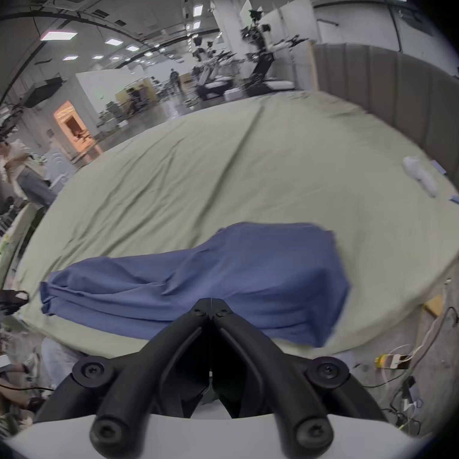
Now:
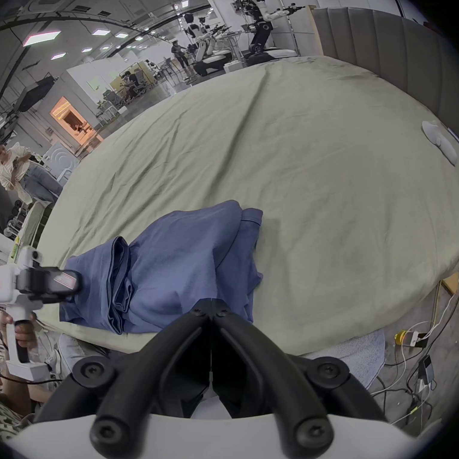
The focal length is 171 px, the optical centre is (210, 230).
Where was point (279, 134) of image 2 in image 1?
[264, 172]
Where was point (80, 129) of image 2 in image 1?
[80, 136]
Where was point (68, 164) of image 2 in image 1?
[64, 170]
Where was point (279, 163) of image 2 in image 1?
[260, 201]
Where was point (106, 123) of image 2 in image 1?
[105, 134]
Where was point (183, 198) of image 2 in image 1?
[172, 225]
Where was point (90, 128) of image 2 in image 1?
[89, 136]
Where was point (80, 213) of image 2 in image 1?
[74, 225]
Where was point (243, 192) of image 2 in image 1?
[226, 225]
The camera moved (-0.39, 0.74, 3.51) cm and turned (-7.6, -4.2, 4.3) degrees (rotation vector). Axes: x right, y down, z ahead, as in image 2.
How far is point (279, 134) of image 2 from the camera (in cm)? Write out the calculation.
Same point in image 1: (264, 172)
Lens distortion: too large to triangulate
Depth by eye ≈ 27.5 cm
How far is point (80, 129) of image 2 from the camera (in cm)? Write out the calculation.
Same point in image 1: (80, 136)
Lens distortion: too large to triangulate
Depth by eye ≈ 508.4 cm
